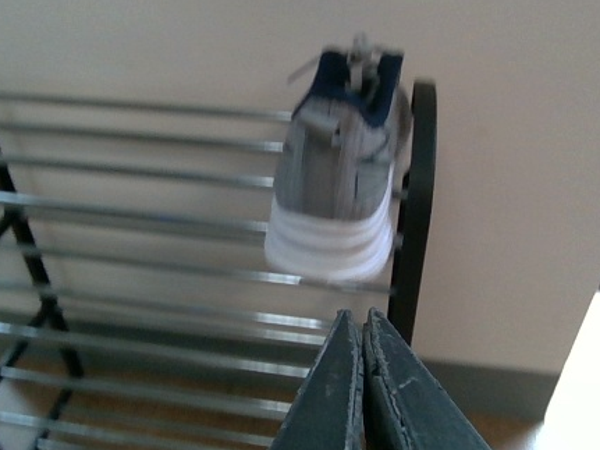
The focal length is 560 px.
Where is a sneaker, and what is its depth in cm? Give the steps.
Pixel: (338, 188)
Edges: (282, 151), (395, 167)
Size in the image = √((395 - 282)² + (167 - 151)²) = 114 px
Real size ≈ 7.2 cm
Depth = focal length · real size / size in the image = 560 · 7.2 / 114 = 35.4 cm
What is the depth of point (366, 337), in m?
0.089
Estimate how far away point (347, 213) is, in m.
0.332
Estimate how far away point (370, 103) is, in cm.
33.4
